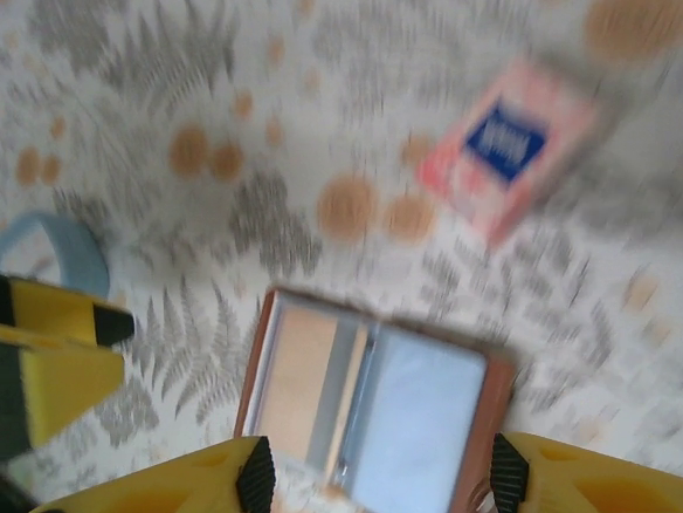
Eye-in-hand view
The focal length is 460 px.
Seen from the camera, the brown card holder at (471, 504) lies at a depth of 22 centimetres.
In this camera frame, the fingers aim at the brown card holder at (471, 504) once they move down.
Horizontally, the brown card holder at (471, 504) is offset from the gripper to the right.
